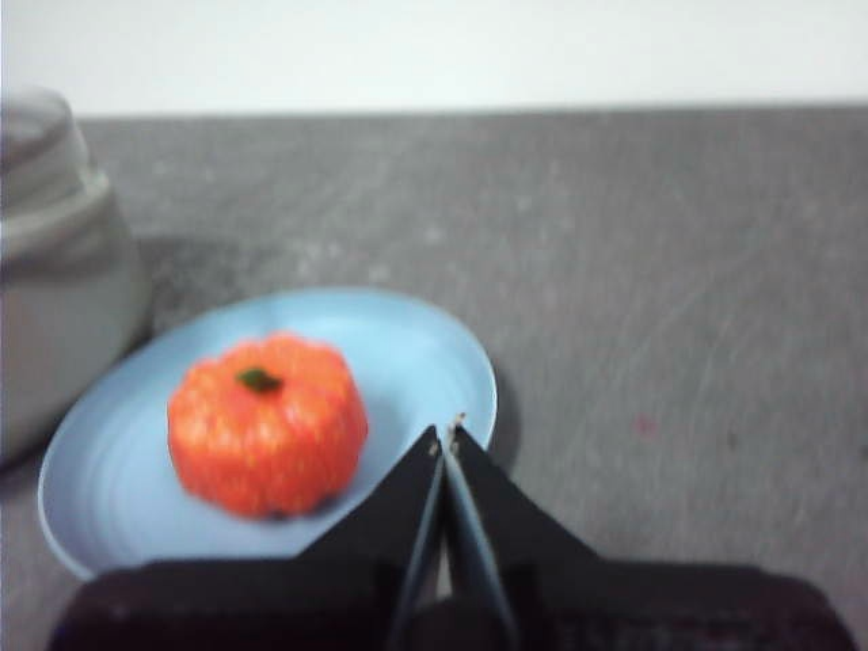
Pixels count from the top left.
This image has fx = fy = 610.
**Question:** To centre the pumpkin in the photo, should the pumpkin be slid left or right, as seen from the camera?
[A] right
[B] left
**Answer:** [A]

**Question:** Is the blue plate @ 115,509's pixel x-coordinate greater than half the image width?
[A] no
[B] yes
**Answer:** [A]

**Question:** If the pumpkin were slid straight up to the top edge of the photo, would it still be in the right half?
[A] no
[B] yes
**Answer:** [A]

